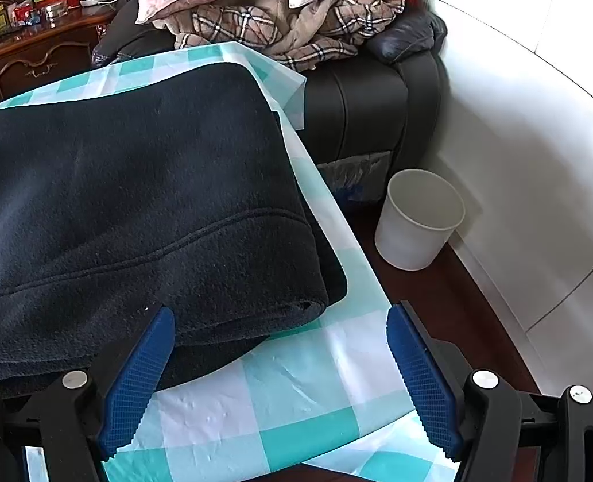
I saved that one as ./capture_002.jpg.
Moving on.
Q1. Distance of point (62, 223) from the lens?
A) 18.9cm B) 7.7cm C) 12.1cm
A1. A) 18.9cm

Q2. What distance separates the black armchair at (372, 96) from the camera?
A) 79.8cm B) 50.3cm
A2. A) 79.8cm

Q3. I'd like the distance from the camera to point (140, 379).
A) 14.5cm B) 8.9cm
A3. B) 8.9cm

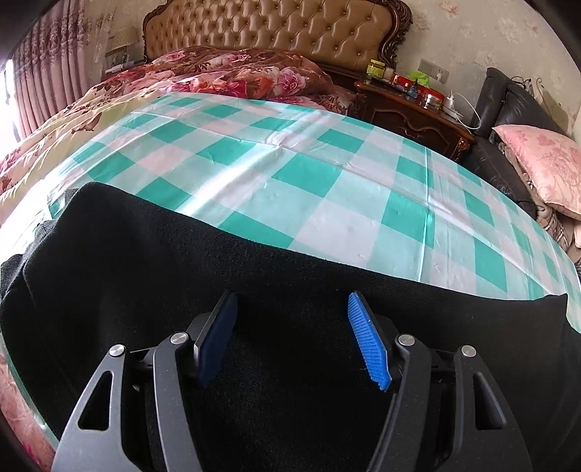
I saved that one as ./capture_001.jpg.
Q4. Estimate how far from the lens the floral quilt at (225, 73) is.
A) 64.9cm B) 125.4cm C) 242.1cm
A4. A) 64.9cm

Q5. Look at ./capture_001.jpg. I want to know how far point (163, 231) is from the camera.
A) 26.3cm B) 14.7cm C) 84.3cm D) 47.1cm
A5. B) 14.7cm

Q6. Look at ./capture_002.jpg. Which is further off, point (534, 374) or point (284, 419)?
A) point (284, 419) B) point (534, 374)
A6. B) point (534, 374)

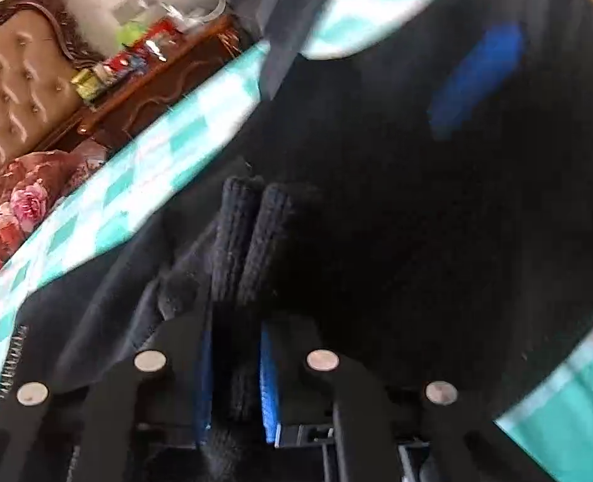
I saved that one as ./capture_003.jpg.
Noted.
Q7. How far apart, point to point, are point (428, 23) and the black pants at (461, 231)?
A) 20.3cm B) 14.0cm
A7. A) 20.3cm

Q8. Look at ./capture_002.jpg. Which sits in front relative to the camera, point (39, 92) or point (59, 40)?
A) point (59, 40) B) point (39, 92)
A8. B) point (39, 92)

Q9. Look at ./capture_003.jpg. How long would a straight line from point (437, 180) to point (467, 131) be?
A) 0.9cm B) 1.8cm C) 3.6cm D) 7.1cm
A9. C) 3.6cm

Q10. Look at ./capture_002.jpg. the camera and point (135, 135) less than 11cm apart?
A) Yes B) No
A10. B) No

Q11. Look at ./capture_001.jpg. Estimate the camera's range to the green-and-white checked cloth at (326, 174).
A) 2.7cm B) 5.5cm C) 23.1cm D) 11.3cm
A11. C) 23.1cm

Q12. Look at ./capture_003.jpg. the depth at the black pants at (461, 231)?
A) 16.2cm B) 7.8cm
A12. A) 16.2cm

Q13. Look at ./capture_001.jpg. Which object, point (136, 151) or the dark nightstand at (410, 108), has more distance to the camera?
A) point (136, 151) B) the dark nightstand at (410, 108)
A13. B) the dark nightstand at (410, 108)

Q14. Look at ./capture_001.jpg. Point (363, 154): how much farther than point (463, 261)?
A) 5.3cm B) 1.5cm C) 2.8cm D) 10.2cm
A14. D) 10.2cm

